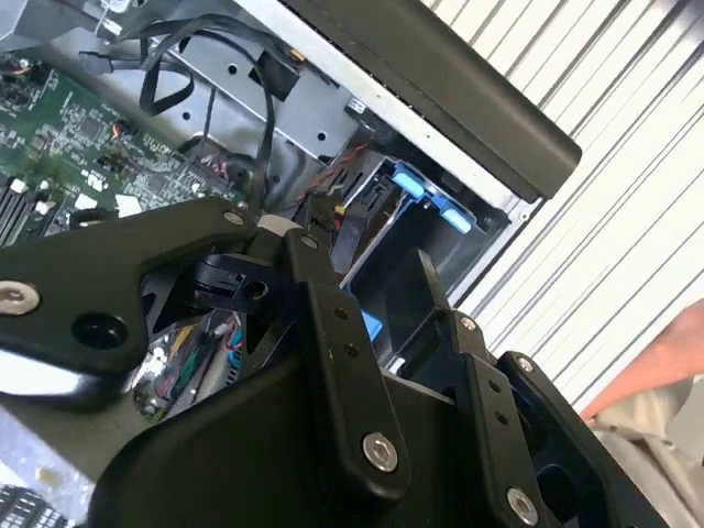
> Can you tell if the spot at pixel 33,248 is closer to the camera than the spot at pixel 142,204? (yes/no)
Yes
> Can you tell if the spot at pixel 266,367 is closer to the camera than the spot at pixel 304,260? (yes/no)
Yes
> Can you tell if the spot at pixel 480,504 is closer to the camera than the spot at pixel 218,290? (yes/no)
Yes
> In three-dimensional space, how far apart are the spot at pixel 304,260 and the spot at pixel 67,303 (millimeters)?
56 mm
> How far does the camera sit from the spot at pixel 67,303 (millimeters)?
64 mm
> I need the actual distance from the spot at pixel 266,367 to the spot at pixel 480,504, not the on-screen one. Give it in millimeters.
42 mm
